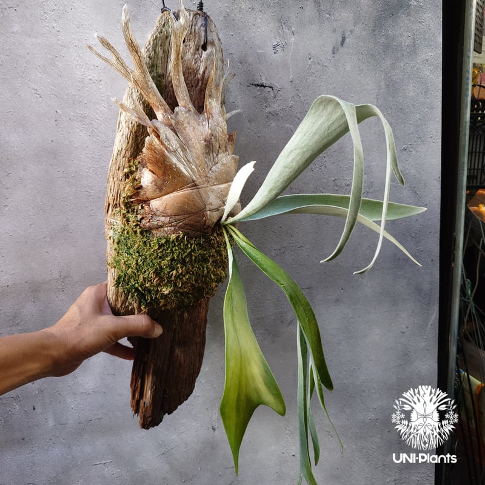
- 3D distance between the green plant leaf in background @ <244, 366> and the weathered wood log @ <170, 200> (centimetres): 23.7
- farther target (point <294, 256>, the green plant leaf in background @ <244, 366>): point <294, 256>
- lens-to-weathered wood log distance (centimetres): 75.9
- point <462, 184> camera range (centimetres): 107.5
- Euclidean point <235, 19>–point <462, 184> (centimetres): 51.3
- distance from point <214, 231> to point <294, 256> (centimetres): 27.5
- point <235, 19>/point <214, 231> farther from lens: point <235, 19>
